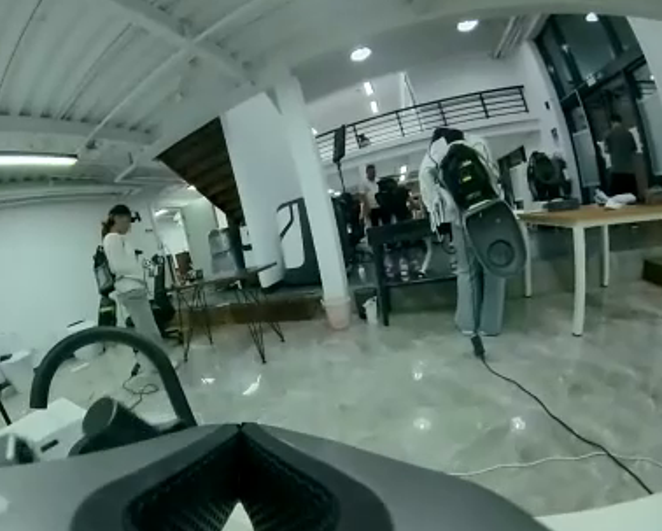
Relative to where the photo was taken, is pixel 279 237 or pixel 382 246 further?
pixel 279 237

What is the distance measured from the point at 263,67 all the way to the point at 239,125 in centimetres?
82.0

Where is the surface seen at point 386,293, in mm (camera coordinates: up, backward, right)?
(-240, -2415, 490)

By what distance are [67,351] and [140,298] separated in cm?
191.7

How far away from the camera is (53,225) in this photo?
250.2cm

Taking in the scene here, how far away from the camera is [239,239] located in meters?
4.02

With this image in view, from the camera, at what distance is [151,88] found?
6.990ft

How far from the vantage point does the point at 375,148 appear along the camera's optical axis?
288.00 inches

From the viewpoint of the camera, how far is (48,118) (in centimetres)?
156.4

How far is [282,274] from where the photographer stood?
338.9 cm

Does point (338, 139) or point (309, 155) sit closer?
point (309, 155)

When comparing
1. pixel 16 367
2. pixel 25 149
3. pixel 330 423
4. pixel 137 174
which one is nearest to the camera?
pixel 330 423

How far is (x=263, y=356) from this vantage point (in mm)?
1933

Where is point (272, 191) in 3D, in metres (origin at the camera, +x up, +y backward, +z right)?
(0.977, -3.407, -0.729)

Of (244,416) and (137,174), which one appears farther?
(137,174)

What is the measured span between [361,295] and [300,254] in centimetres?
90.5

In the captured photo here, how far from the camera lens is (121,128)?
8.139ft

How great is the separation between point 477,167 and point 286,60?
2099 mm

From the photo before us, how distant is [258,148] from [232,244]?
1.55 m

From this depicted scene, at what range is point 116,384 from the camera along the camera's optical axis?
1.70 metres

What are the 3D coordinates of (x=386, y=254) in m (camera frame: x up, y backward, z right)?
(0.101, -2.617, 0.523)

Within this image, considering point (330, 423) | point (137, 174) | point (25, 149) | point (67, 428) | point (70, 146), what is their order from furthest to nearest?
point (137, 174), point (70, 146), point (25, 149), point (330, 423), point (67, 428)

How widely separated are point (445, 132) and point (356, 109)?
6.39 meters
